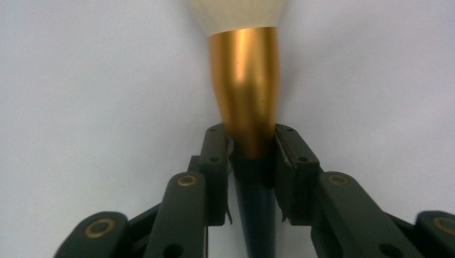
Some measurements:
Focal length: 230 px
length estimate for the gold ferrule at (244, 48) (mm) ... 39
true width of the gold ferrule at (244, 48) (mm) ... 20
